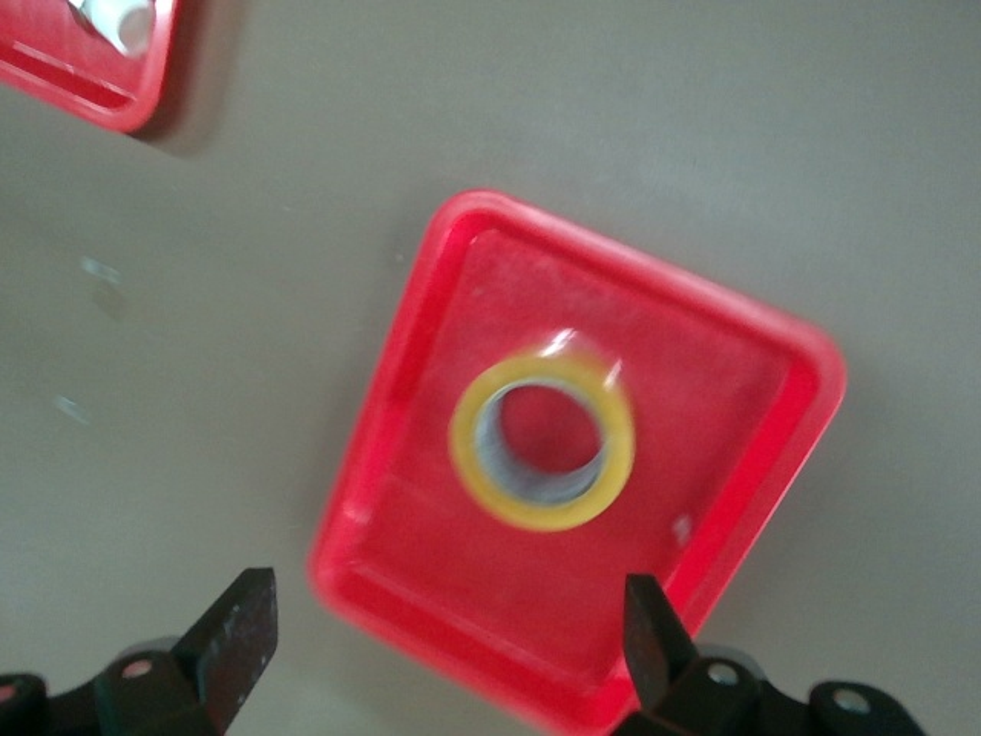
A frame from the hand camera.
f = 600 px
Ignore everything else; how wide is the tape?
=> approx. 11.3 cm
